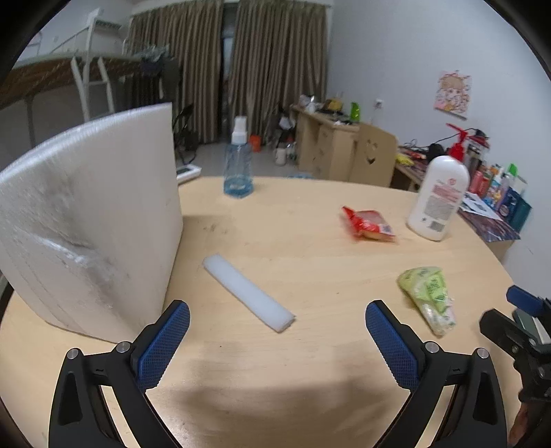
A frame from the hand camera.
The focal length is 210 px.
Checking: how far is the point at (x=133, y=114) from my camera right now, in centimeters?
9.8 cm.
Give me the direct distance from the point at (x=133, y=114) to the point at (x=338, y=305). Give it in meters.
0.233 m.
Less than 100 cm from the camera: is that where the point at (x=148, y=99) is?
No.
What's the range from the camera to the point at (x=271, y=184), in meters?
0.382 m.
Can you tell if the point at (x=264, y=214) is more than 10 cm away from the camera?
Yes.
